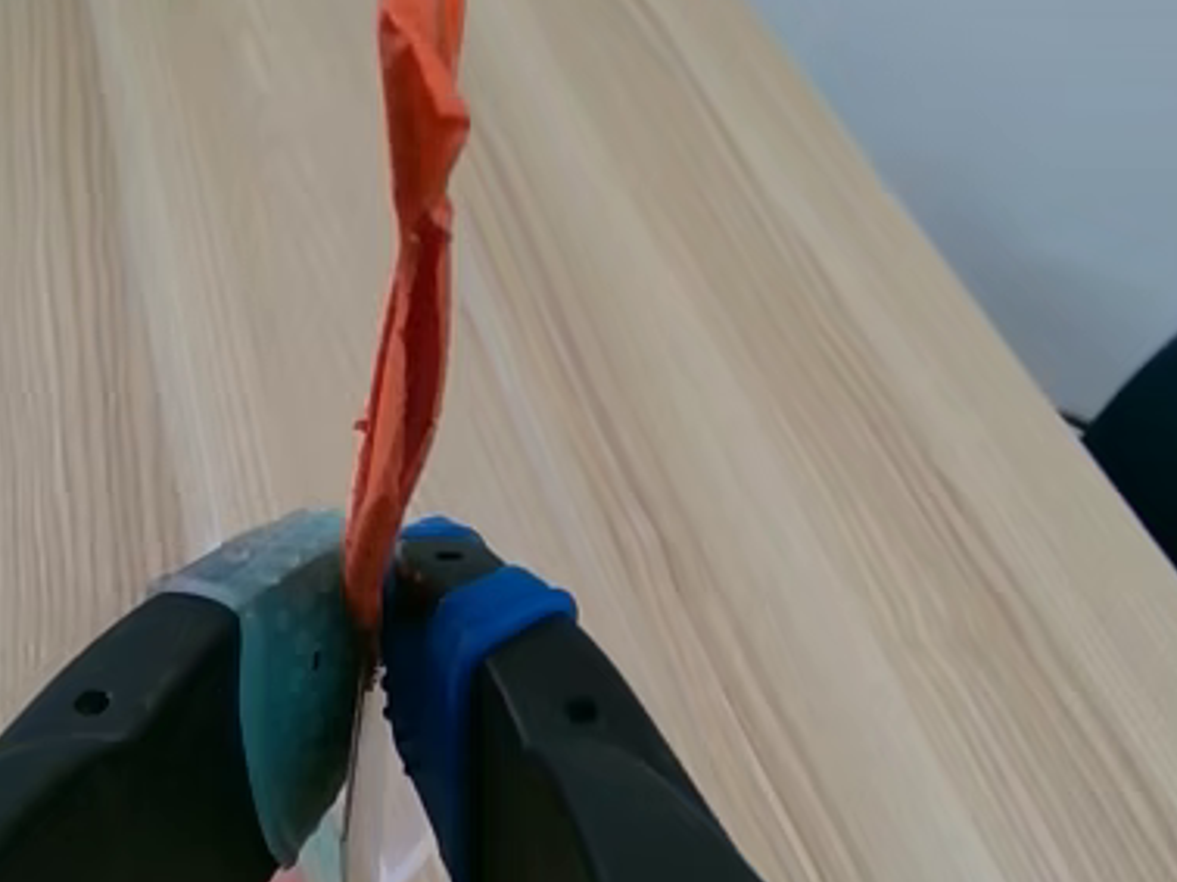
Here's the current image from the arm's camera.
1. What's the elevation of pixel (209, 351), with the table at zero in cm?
roughly 0.0 cm
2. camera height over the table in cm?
roughly 37.6 cm
